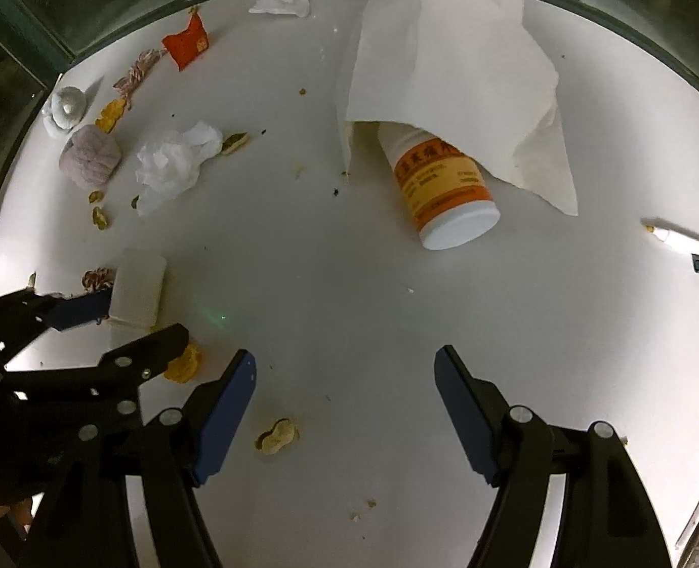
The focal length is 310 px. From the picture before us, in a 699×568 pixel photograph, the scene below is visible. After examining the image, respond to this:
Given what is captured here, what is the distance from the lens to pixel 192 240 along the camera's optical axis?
0.588 ft

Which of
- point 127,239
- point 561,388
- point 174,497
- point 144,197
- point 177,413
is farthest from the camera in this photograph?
point 127,239

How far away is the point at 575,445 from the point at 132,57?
1.885 feet

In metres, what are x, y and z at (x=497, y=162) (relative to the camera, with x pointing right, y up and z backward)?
(0.085, 0.069, -0.153)

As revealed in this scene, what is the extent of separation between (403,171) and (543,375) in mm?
127

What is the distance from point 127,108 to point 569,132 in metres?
0.416

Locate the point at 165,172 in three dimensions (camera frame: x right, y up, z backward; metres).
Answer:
(-0.127, 0.077, -0.178)

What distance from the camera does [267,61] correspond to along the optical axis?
212mm

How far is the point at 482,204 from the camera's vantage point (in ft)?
0.398

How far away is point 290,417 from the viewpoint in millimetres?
148

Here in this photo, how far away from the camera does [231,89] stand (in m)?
0.209

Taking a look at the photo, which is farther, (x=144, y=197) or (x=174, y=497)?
(x=144, y=197)

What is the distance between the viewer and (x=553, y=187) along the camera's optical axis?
0.477 feet

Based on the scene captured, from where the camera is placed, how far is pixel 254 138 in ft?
0.627

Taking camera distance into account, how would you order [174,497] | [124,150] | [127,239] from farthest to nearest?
[124,150] > [127,239] > [174,497]

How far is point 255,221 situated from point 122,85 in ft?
0.944

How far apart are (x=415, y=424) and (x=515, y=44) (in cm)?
21.0

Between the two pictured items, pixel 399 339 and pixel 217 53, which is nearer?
pixel 399 339

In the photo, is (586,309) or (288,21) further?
(288,21)

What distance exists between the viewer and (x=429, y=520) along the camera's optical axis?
12.5 cm

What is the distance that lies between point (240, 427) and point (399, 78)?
18.7 centimetres

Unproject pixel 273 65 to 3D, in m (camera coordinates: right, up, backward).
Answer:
(-0.064, 0.185, -0.209)

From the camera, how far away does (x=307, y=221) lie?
171 mm
